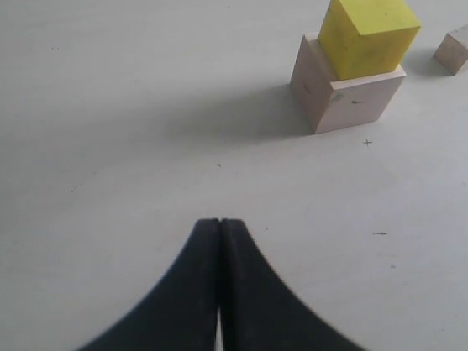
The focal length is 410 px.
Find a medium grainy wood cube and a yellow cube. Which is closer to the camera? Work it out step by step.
Medium grainy wood cube: pixel (465, 45), depth ≈ 49.9 cm
Yellow cube: pixel (369, 30), depth ≈ 36.1 cm
Compare the depths: 36.1 < 49.9
Closer to the camera: yellow cube
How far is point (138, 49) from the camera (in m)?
0.53
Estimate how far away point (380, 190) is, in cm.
43.1
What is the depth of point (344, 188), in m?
0.43
